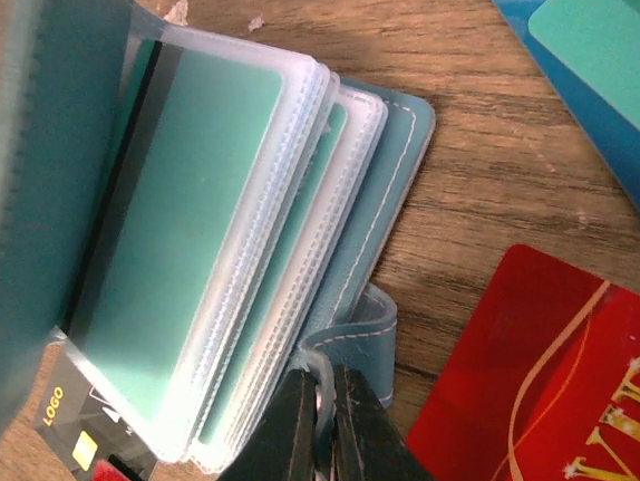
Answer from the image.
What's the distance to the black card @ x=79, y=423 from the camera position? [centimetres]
14.4 cm

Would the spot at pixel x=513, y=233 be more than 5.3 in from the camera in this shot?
no

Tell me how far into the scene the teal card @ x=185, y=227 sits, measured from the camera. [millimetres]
90 mm

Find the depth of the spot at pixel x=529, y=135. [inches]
3.5 in

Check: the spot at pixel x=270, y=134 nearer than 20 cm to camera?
yes

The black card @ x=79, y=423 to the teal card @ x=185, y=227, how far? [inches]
3.9 in

